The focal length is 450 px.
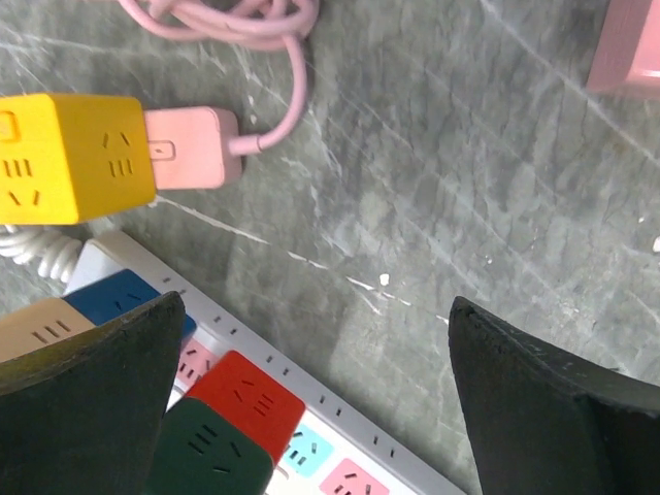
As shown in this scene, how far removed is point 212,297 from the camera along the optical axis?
0.302 meters

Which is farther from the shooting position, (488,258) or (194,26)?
(488,258)

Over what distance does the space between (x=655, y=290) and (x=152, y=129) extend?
28.4 cm

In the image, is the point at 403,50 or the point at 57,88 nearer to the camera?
the point at 403,50

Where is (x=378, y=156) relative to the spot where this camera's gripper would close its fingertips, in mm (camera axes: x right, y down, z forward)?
(32, -69, 99)

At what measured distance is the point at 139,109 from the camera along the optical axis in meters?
0.244

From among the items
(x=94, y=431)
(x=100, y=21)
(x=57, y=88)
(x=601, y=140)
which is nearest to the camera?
(x=94, y=431)

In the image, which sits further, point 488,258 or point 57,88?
point 57,88

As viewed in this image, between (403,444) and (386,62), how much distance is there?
236 mm

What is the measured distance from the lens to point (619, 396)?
0.068 meters

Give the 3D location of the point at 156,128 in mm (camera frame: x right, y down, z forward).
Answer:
(-97, -66, 248)

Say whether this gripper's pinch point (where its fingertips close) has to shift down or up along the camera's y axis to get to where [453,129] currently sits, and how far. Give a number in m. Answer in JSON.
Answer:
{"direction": "up", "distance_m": 0.081}

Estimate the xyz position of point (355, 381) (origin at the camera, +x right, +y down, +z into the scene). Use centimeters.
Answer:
(1.7, 8.7, 28.9)

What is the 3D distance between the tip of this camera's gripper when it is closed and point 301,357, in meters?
0.157

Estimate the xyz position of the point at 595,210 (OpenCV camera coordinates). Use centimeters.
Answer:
(13.6, -1.9, 22.6)

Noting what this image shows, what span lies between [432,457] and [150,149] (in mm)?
259

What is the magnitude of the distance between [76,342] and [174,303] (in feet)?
0.141

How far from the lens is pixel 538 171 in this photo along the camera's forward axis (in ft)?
0.749

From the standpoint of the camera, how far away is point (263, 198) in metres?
0.273

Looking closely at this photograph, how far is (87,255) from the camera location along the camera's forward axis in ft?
0.937

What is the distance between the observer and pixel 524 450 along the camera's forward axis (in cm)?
8.8

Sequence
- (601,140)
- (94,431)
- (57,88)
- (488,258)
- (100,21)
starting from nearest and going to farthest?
(94,431) < (601,140) < (488,258) < (100,21) < (57,88)

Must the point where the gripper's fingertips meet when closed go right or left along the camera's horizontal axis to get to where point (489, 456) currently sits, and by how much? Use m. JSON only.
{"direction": "right", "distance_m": 0.044}

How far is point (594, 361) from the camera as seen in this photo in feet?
0.804

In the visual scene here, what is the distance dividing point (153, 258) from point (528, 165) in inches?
9.31

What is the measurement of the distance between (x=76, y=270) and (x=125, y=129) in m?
0.111

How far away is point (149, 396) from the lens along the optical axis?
0.392 ft
